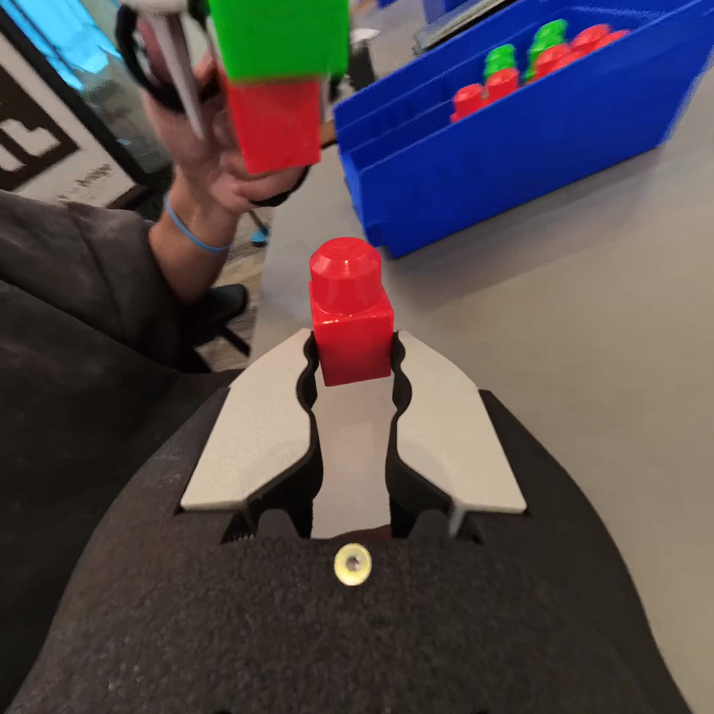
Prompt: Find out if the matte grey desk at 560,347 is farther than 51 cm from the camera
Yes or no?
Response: no

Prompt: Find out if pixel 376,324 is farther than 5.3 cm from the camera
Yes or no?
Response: yes

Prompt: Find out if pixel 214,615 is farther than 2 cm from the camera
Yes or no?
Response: yes

